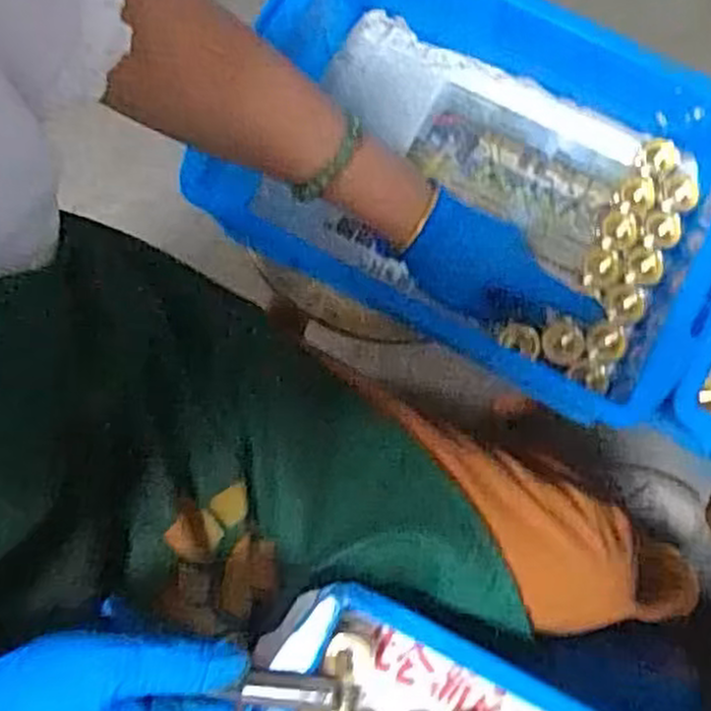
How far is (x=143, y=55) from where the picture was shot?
0.370 m

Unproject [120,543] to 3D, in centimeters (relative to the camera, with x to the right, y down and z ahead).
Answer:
(-12.4, 9.9, 42.6)

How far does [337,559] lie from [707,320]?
10.84 inches

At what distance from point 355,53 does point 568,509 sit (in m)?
0.390

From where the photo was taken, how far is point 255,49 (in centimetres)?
40.2

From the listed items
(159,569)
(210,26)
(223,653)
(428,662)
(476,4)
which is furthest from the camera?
(476,4)

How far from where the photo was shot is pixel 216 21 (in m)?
0.382

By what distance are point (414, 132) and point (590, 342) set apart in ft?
0.719

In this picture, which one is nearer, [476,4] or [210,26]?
[210,26]

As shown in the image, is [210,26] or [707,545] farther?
[707,545]

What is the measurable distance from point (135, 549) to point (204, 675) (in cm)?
11.9

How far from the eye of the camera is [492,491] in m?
0.500

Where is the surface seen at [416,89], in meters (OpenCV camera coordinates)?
(0.049, -0.216, 0.610)

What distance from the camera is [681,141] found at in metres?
0.561

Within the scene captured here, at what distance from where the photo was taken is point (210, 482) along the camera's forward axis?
0.456 m

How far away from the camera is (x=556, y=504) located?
50.4cm

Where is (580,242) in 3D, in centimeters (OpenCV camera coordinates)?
(17.4, -8.7, 58.0)

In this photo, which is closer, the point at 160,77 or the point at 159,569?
the point at 160,77

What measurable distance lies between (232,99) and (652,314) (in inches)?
13.11

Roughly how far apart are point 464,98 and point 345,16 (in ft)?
0.382

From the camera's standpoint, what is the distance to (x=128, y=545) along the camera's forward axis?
429 mm

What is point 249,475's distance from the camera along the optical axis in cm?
46.5

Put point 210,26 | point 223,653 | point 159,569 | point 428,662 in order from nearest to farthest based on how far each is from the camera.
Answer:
1. point 223,653
2. point 210,26
3. point 159,569
4. point 428,662
